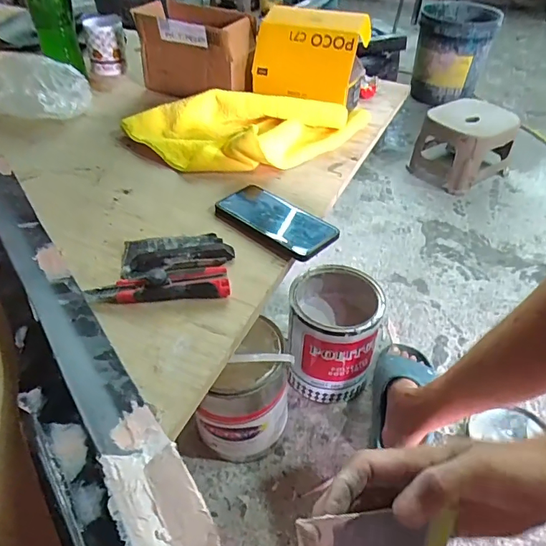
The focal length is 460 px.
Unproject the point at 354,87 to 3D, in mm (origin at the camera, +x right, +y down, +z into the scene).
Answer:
(150, -343, 857)

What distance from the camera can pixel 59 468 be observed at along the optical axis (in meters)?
0.347

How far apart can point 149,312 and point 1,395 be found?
0.154 metres

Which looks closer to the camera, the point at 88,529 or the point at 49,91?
the point at 88,529

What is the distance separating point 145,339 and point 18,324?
0.405 ft

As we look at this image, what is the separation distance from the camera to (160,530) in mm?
319

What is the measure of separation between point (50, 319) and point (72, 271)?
0.089m

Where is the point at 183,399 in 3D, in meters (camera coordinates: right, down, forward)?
(-0.083, 0.116, 0.426)

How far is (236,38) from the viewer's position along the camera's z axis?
84.7 centimetres

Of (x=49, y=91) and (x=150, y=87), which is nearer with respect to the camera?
(x=49, y=91)

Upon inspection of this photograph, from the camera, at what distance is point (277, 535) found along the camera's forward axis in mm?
713

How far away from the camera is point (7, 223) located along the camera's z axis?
0.573m

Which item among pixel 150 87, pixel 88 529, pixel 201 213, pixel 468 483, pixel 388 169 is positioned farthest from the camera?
pixel 388 169

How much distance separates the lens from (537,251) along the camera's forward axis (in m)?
1.230

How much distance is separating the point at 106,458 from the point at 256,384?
330 millimetres

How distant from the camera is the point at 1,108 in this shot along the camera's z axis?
0.820 metres

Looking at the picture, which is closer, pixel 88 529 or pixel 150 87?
pixel 88 529

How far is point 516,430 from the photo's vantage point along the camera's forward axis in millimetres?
831

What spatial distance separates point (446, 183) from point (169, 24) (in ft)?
3.082

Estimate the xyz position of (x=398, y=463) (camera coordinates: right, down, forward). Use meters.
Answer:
(0.078, 0.119, 0.290)

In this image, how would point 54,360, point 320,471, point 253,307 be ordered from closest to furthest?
point 54,360 < point 253,307 < point 320,471

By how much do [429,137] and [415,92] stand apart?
45.8 cm

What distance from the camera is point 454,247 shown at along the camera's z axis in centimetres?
122.5
